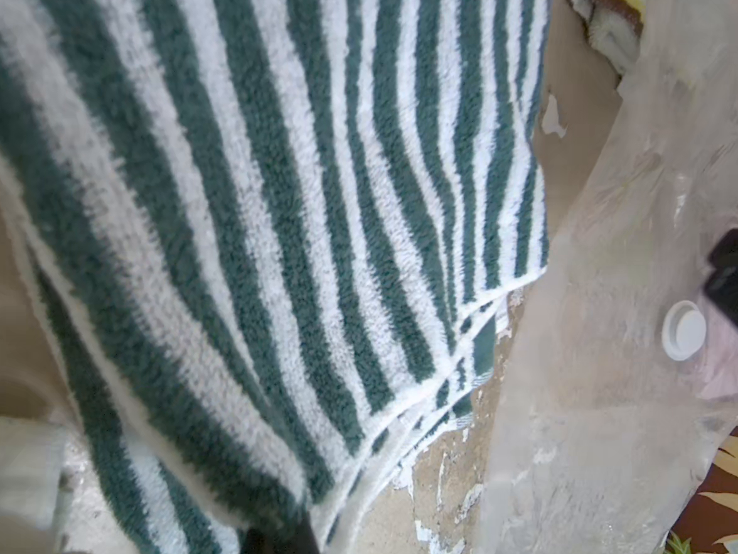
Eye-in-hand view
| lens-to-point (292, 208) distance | 10.8cm |
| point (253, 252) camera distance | 10.2cm |
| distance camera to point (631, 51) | 32.2cm |
